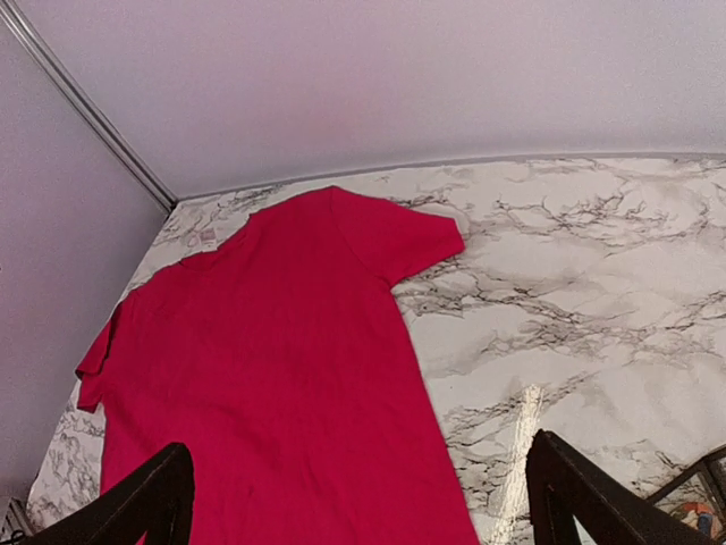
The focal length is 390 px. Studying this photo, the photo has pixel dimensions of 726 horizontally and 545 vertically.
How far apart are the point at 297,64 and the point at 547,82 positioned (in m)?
0.314

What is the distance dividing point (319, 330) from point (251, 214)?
27.3 cm

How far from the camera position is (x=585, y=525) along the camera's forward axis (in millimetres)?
62

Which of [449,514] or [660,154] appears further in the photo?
[660,154]

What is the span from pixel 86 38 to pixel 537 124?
2.416 feet

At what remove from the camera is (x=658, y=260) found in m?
0.296

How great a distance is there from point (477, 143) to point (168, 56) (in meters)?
0.480

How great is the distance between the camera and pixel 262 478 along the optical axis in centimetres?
32.9

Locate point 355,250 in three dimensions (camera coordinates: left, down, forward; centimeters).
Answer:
(-0.2, -2.2, 45.8)

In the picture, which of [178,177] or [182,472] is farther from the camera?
[178,177]

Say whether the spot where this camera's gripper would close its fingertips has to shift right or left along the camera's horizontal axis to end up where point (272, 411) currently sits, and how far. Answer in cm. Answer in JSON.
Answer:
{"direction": "left", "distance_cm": 8.3}

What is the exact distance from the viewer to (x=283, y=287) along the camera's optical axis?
474 millimetres

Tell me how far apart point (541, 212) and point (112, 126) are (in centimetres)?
79.9

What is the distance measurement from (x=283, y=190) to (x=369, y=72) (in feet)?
0.817

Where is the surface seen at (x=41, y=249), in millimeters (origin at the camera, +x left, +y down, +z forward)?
(584, -37, 569)

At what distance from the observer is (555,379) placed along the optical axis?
0.285 meters

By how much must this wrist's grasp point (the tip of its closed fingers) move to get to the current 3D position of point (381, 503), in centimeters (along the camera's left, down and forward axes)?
(-2.1, 13.6, 18.2)

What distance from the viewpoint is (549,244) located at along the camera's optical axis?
362 millimetres

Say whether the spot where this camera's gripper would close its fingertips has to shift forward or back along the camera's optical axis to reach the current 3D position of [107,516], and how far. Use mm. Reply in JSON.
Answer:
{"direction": "back", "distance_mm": 39}

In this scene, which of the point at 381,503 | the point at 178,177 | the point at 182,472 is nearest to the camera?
the point at 182,472

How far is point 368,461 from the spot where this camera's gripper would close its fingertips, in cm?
23.5

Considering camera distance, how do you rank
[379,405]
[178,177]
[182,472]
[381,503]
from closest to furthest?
1. [182,472]
2. [381,503]
3. [379,405]
4. [178,177]

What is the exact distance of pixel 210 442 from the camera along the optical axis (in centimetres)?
37.6

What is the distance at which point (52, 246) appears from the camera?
0.591m

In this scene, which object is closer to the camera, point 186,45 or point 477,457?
point 477,457

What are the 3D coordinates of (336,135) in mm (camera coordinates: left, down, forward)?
(26, -195, 549)

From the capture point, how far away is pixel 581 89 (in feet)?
1.193
